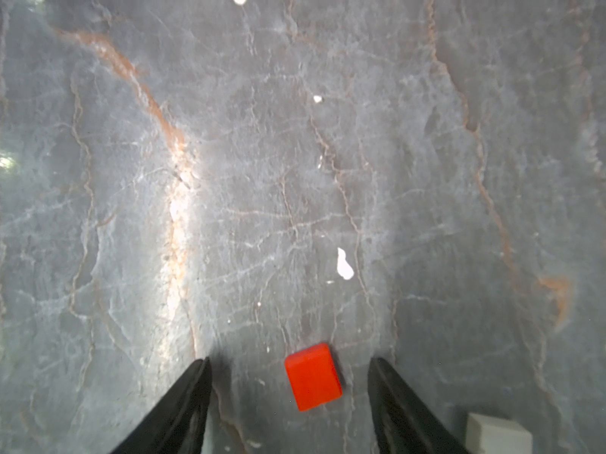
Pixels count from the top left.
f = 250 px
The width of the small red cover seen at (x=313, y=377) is 2 cm.
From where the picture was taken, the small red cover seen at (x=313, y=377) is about 9 cm away.
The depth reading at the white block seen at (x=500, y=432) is 9 cm.
